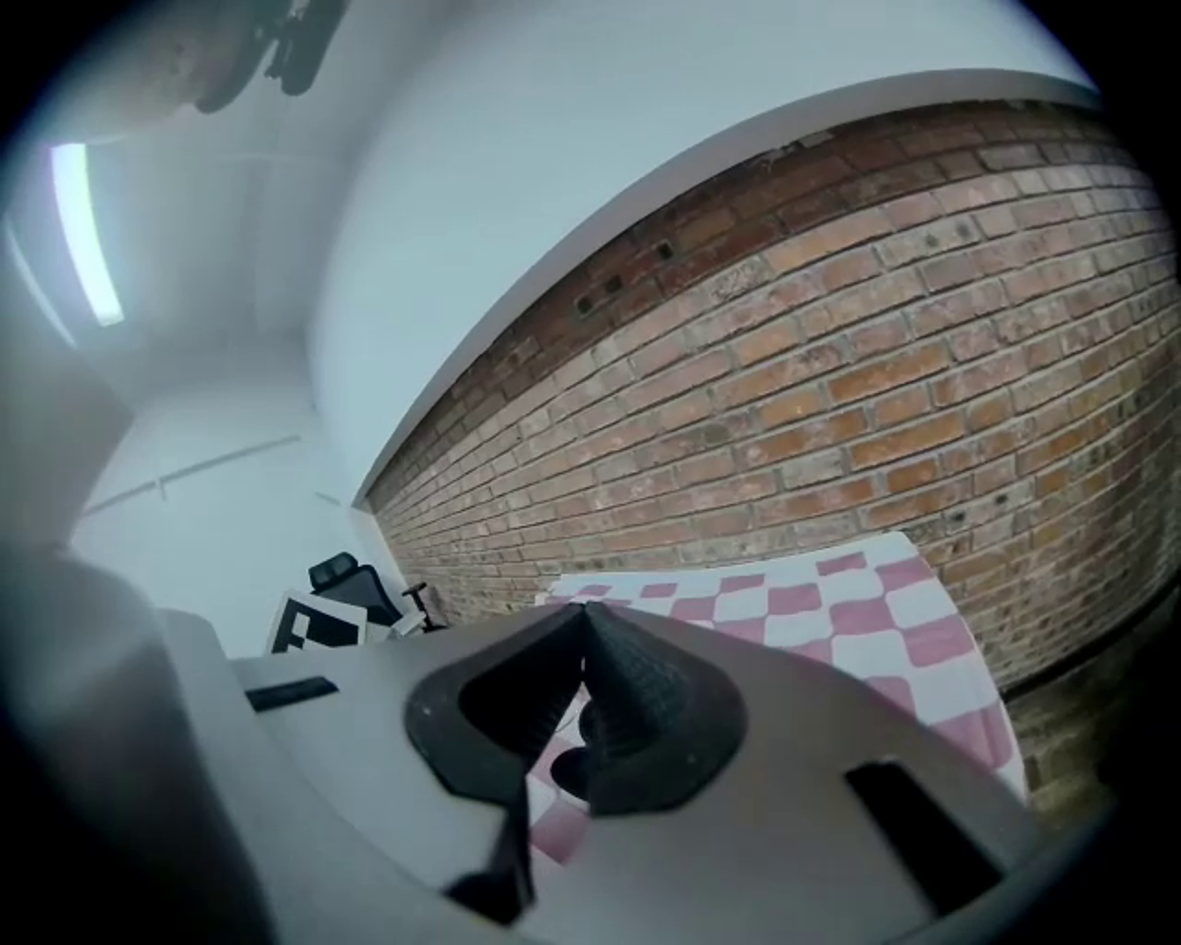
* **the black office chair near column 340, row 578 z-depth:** 140.3 cm.
